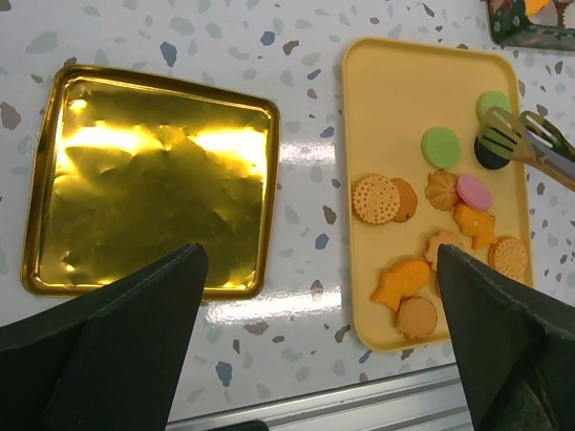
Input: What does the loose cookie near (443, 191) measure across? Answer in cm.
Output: Roughly 3.1 centimeters
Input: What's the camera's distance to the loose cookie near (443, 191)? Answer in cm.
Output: Roughly 42.0 centimeters
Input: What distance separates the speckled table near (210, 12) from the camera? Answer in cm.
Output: Roughly 36.2 centimeters
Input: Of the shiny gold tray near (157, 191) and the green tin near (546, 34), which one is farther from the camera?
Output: The green tin
